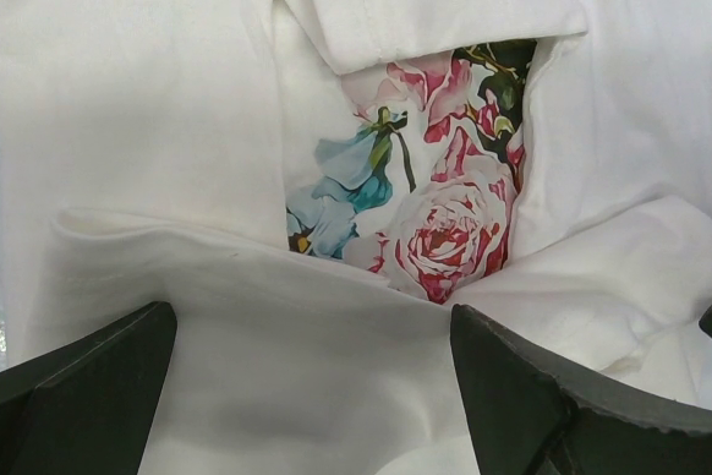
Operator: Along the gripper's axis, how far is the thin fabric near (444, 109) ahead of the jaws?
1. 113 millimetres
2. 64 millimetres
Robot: 2
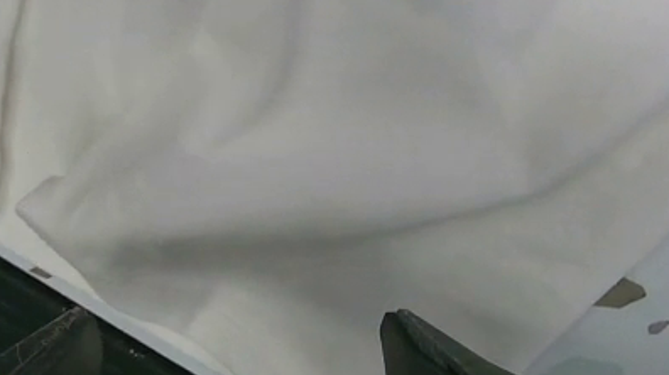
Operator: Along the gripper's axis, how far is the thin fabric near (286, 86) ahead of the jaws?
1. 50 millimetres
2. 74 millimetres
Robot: 1
